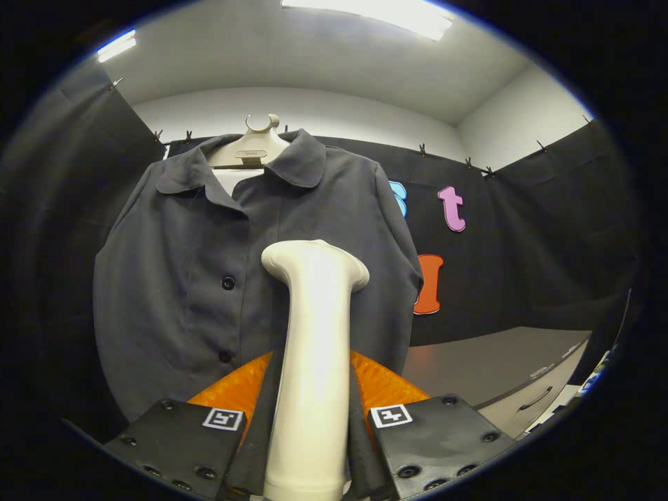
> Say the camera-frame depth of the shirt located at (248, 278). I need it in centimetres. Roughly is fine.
25 cm.
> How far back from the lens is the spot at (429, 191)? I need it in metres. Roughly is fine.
1.20 m.
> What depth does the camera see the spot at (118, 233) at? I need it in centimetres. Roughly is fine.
22 cm.
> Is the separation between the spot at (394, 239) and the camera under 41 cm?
Yes.
